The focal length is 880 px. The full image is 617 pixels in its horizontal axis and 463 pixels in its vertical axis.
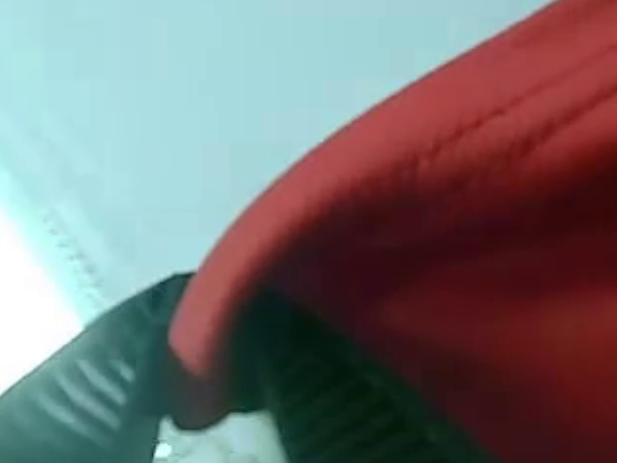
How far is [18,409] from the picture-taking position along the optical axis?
9.6 cm

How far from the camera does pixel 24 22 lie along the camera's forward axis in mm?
611

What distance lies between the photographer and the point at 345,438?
0.09m

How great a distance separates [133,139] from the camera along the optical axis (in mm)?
610

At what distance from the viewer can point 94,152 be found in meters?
0.63

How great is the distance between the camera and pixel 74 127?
2.052 feet

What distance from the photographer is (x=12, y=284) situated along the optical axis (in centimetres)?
130.1

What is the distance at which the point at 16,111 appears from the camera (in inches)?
25.23

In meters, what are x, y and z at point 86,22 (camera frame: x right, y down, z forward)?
(-0.154, -0.145, 0.592)

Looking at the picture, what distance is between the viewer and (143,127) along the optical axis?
604 millimetres
